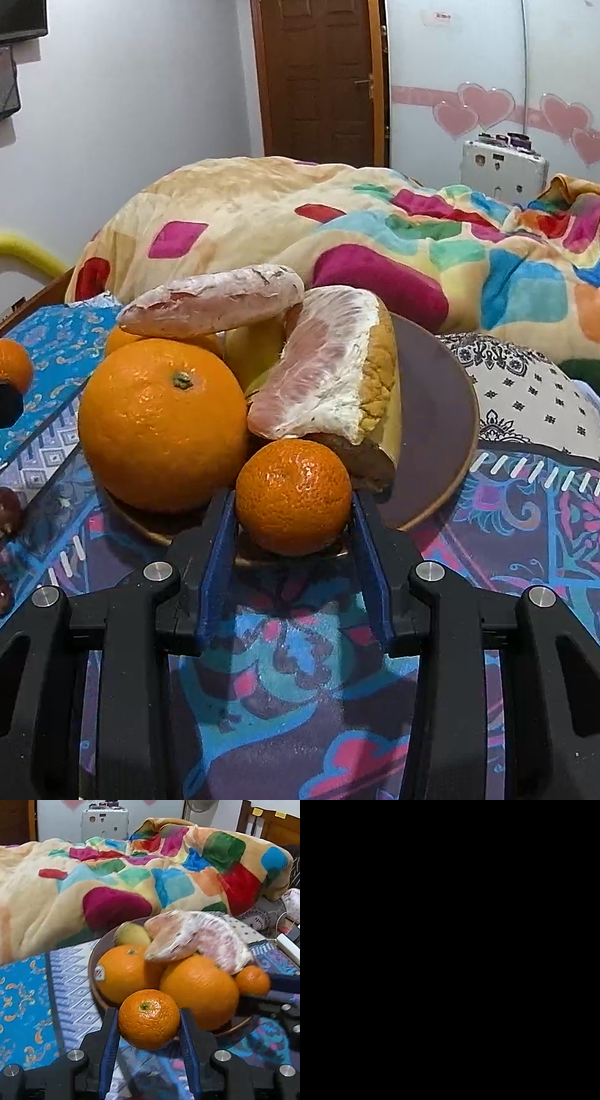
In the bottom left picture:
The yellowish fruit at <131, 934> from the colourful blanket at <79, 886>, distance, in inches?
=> About 9.9 in apart.
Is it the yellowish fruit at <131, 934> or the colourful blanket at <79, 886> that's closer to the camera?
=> The nearer one is the yellowish fruit.
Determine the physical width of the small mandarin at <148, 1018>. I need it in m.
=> roughly 0.032 m
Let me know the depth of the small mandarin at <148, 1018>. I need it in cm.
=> About 10.7 cm.
